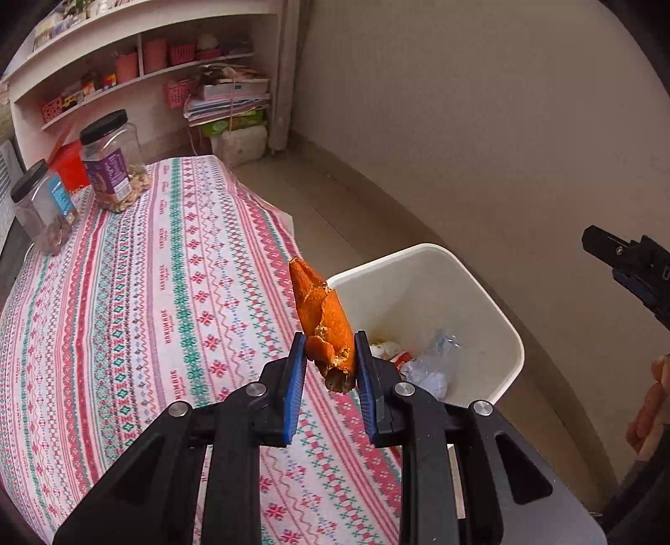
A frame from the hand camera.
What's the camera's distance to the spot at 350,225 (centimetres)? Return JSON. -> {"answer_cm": 77.4}
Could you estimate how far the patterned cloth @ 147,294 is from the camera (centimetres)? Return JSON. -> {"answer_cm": 25.7}
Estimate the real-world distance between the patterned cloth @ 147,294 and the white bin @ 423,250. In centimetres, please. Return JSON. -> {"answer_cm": 37.6}
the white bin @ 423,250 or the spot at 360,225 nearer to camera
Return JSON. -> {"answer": "white bin @ 423,250"}
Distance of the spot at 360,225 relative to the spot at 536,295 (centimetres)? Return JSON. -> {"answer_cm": 54.2}
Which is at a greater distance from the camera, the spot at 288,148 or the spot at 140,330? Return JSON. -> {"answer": "spot at 288,148"}
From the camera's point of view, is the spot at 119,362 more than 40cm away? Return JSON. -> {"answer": false}
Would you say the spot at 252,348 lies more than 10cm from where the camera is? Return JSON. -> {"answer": true}
